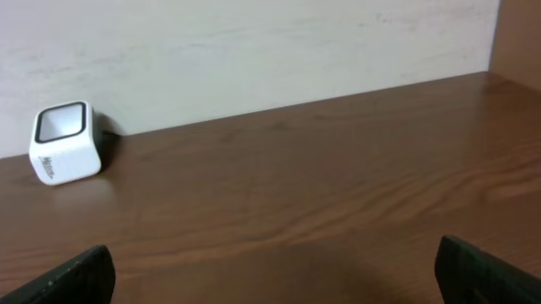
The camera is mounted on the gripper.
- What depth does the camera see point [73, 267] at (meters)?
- Maybe 0.076 m.
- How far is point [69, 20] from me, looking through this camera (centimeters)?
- Looks like 48.1 cm.
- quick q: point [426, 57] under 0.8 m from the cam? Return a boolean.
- true
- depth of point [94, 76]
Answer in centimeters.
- Around 52.5 cm.
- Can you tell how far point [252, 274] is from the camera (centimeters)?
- Approximately 29.4 cm.
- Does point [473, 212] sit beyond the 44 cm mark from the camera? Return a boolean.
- false
